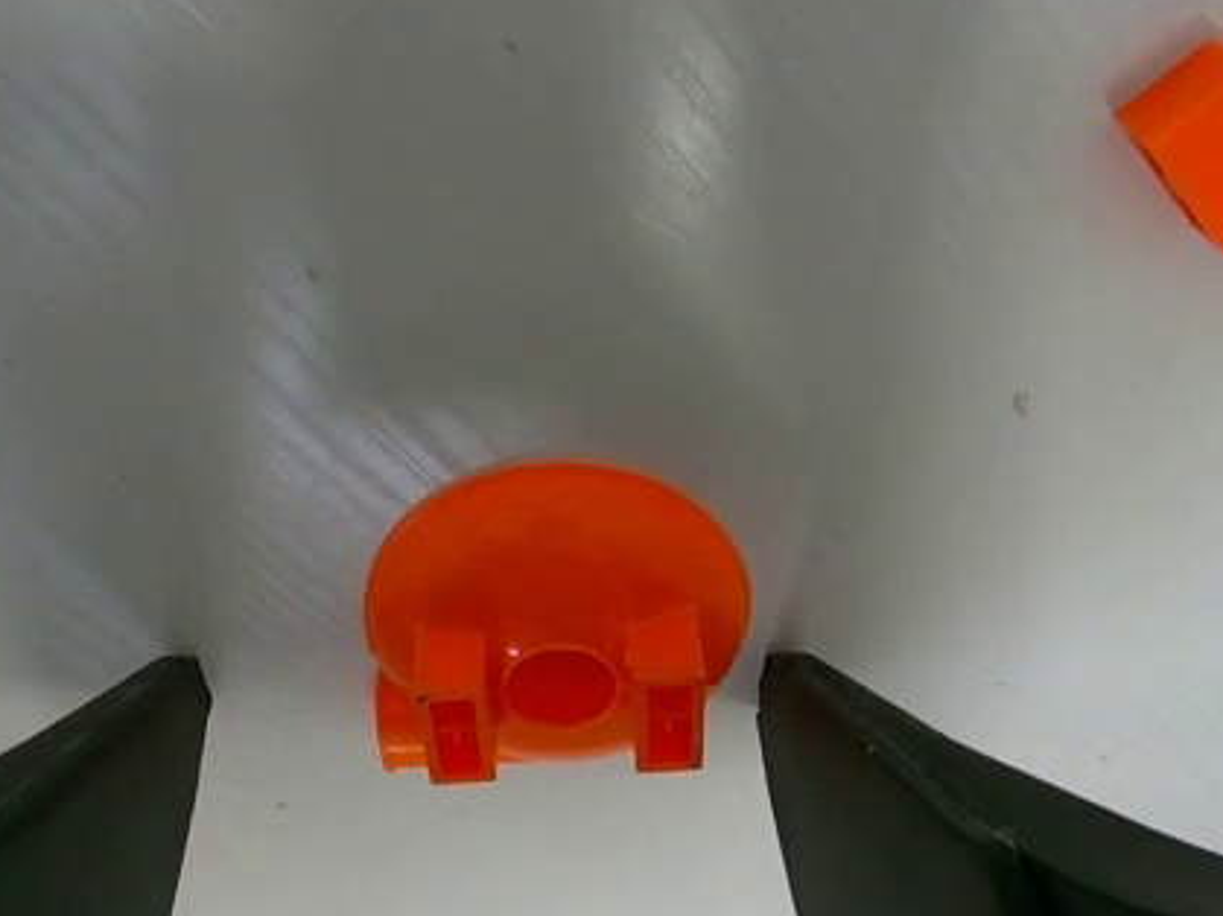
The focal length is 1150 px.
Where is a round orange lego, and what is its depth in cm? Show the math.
Position in the image: (556, 616)
Opposite edges: (365, 630), (750, 608)
Size in pixels = √((750 − 365)² + (630 − 608)²) = 386 px
Physical size ≈ 4.7 cm
Distance = focal length × physical size / size in pixels = 1150 × 4.7 / 386 = 14.0 cm
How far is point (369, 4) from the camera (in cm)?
9.7
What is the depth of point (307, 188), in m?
0.11
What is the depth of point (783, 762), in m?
0.14
